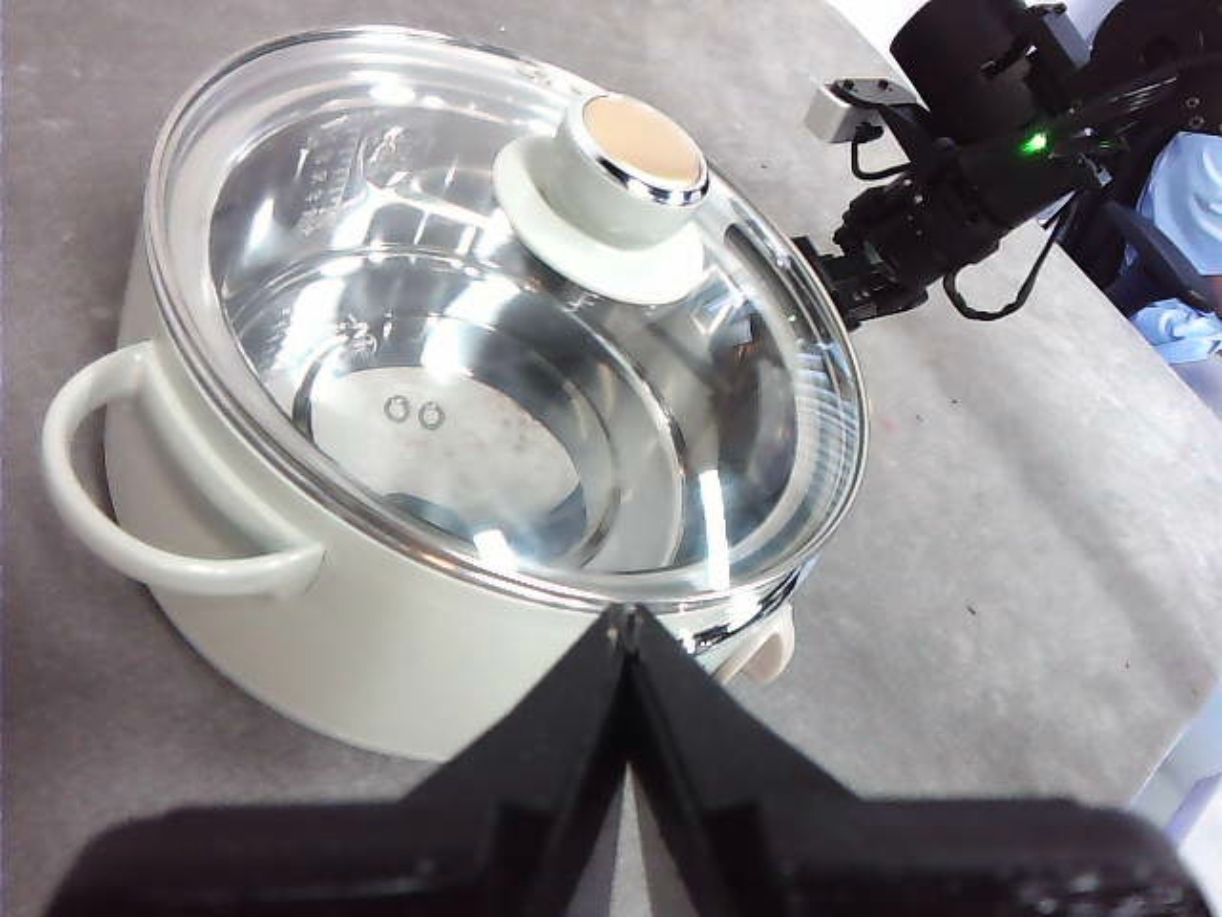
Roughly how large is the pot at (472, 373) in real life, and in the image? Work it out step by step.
True size ≈ 20.7 cm
Edges: (130, 274), (816, 553)
Apparent size = √((816 − 130)² + (553 − 274)²) = 741 px
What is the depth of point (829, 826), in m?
0.054
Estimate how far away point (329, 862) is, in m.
0.052
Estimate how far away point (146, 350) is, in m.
0.225
